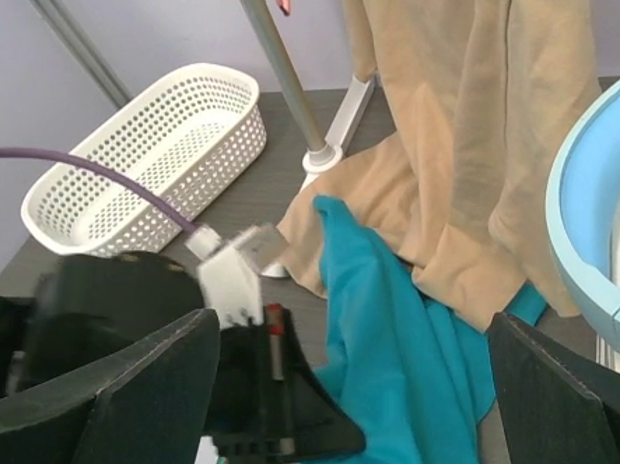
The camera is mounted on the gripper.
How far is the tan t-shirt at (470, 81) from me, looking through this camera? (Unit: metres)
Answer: About 0.363 metres from the camera.
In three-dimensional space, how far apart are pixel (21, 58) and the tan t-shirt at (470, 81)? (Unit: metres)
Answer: About 0.813 metres apart.
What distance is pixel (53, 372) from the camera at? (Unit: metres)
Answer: It's 0.255 metres away.
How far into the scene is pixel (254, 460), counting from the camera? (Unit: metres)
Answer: Roughly 0.347 metres from the viewpoint.
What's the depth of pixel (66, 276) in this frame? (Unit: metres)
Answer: That's 0.254 metres.
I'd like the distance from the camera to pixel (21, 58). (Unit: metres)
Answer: 0.923 metres.
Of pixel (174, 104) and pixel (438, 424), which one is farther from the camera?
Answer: Pixel (174, 104), I'd say.
